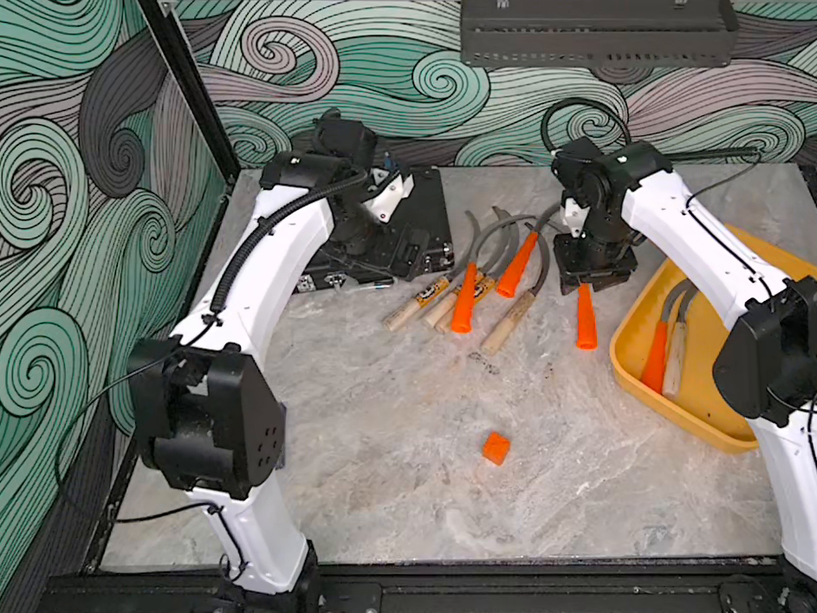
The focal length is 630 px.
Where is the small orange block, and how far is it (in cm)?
(496, 447), 86.4 cm
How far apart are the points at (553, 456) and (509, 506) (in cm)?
9.0
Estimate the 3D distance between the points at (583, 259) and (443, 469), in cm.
35.0
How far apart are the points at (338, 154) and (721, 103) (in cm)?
77.6
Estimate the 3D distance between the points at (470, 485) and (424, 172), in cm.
54.5
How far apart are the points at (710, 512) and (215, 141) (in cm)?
103.9
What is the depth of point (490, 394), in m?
0.94
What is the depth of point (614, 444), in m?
0.89
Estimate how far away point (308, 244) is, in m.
0.58
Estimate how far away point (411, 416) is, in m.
0.92
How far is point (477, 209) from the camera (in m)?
1.18
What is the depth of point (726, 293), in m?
0.59
